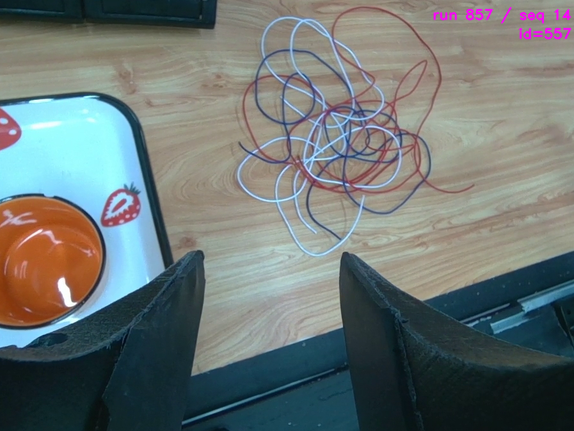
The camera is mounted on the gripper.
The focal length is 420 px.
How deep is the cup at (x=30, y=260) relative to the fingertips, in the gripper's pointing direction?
Roughly 3.8 inches

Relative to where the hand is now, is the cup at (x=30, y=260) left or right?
Left

